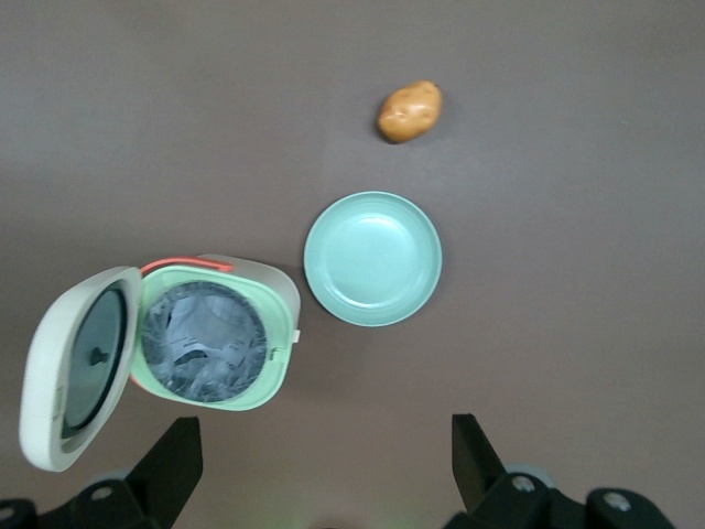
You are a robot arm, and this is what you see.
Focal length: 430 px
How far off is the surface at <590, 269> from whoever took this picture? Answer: 65.6 cm
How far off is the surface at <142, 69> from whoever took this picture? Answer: 59.7 cm
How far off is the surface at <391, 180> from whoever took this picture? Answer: 62.8 cm
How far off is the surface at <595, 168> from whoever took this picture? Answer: 63.3 cm
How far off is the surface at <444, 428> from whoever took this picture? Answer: 68.8 cm
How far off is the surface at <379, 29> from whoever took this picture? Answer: 59.7 cm
